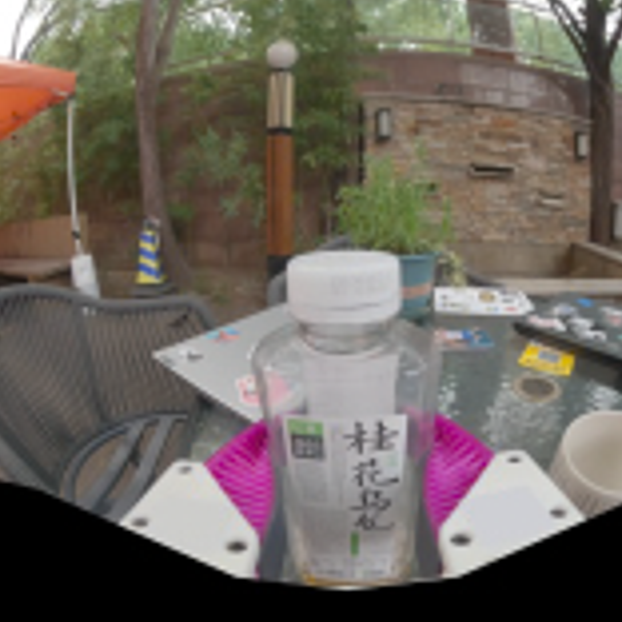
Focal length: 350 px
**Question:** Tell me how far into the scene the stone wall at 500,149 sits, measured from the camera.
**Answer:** I'd estimate 109.8 inches.

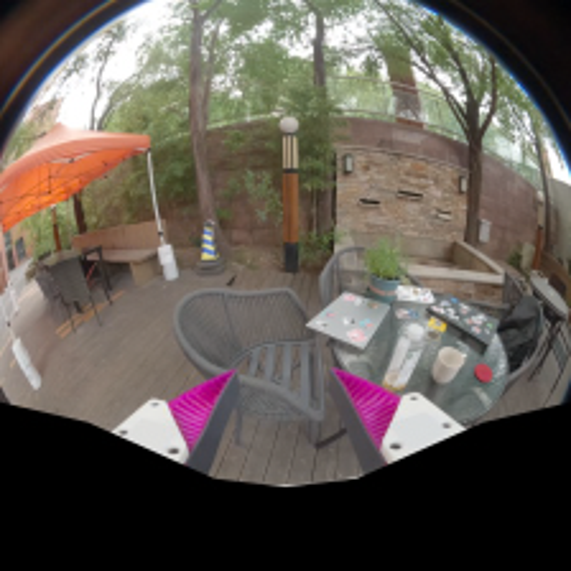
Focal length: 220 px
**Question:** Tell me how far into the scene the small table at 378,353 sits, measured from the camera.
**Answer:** I'd estimate 26.2 inches.

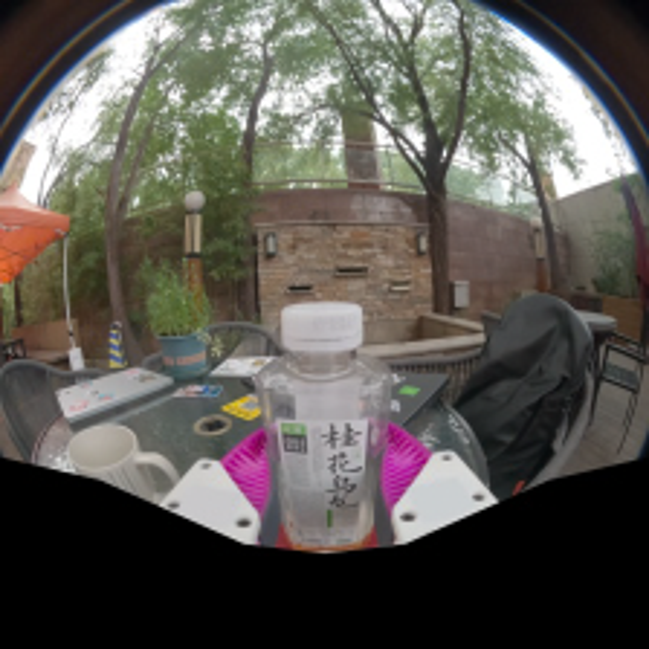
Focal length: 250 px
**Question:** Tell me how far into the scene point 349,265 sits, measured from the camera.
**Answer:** I'd estimate 135.6 inches.

